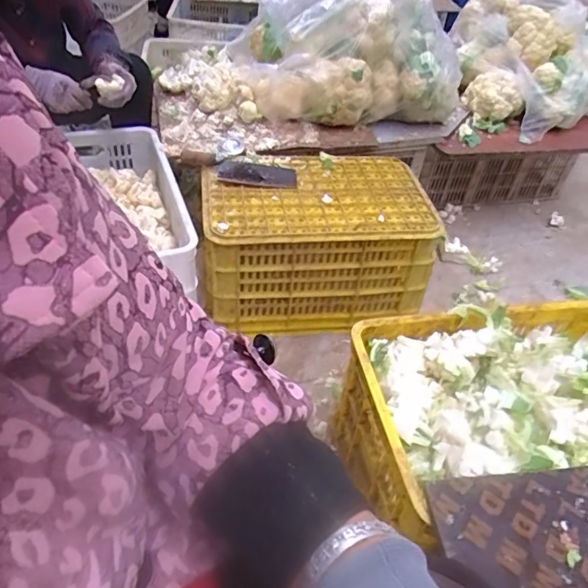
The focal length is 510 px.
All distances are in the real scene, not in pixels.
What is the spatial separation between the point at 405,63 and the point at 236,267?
0.72 m

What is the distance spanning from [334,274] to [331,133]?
46.8 centimetres

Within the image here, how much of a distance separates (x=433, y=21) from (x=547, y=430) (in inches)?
43.39

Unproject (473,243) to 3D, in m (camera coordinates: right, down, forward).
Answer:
(0.567, -0.158, 1.623)

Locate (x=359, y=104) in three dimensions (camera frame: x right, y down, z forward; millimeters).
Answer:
(171, -494, 1338)

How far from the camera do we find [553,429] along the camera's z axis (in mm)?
829

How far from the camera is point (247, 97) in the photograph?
4.609 ft

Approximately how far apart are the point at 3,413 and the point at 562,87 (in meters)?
1.77

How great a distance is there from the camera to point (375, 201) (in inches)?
46.91

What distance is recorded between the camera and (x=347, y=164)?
128.7 centimetres

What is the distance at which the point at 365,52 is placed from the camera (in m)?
1.33

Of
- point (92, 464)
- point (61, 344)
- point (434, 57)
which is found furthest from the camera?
point (434, 57)

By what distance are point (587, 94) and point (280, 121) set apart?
969 millimetres

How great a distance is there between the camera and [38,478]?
0.21 meters

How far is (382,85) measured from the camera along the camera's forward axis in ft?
4.69

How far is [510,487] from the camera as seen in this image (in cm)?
67.9

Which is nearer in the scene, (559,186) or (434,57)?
(434,57)

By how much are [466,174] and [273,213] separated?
81.6cm

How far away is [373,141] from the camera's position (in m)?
1.44

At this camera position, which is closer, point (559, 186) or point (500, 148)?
point (500, 148)

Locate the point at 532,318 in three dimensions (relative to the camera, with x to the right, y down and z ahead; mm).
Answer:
(460, 47, 992)

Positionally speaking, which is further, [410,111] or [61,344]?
[410,111]

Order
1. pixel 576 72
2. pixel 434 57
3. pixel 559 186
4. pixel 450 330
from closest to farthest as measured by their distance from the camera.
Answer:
pixel 450 330, pixel 434 57, pixel 576 72, pixel 559 186
